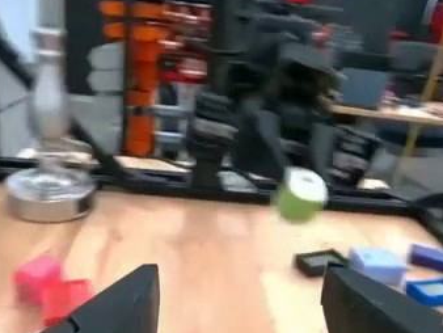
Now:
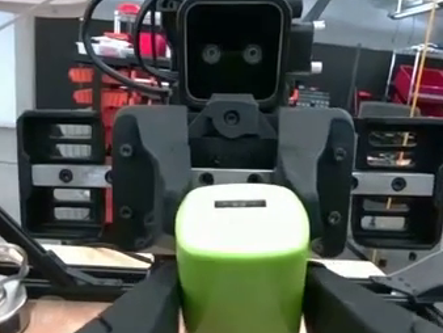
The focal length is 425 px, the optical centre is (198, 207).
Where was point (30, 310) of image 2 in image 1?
[96, 196]
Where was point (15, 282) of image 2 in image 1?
[85, 174]
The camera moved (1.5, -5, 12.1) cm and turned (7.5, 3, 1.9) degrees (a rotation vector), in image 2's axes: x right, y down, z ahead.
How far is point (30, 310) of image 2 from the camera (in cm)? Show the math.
Same point in image 1: (96, 196)
Lens distortion: small
Without the rotation = (96, 196) rotated by (-7.5, -3, -1.9) degrees = (72, 256)
Disparity in y = 256 - 310 = -54 px
Pixels from centre = 256 - 207 = 49 px
Depth = (focal length × move down - pixels from centre × move ahead) / disparity = (425 × (-5) - 49 × 12.1) / (-54) = (-2125 - 592.9) / (-54) = -2717.9 / (-54) = 50.3 cm
